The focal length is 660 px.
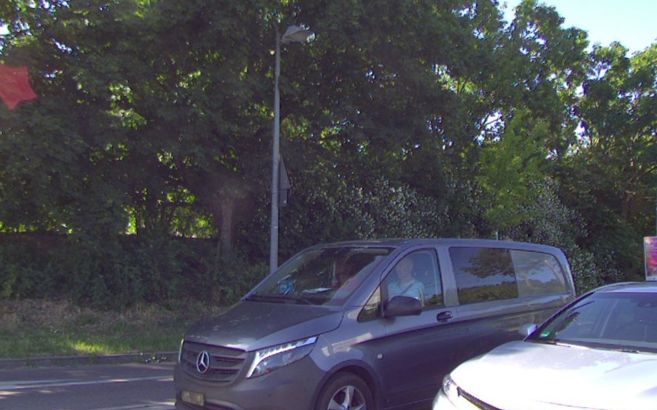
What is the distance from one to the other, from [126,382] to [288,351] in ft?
13.6

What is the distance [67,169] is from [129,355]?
3882 mm

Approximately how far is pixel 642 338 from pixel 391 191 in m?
17.1

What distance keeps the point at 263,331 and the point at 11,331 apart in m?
8.34

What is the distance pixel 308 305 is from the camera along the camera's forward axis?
5.84 m

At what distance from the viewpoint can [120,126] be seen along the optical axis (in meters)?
12.9

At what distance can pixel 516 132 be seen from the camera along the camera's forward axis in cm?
2573

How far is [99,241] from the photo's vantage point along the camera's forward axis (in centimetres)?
1328

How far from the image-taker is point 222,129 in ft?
46.2

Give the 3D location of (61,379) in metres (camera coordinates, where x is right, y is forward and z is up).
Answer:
(-3.69, 8.76, -2.30)

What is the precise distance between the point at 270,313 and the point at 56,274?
9.71 metres

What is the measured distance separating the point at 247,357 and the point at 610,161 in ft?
99.9

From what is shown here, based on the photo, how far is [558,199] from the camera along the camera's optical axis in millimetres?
28502

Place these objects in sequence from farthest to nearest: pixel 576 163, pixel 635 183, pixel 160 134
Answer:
pixel 576 163, pixel 635 183, pixel 160 134

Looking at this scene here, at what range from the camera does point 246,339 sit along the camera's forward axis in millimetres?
5485

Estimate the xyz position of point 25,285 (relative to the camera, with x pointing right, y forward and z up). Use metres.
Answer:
(-6.27, 13.23, -1.59)

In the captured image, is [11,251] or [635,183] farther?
[635,183]

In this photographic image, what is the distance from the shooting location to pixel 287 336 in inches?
213

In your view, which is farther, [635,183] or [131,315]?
[635,183]

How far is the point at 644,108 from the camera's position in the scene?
2801 cm

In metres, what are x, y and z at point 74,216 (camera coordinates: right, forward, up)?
(-5.05, 12.89, -0.22)

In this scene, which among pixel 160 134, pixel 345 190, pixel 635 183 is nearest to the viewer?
pixel 160 134

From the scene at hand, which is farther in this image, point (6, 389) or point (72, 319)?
point (72, 319)
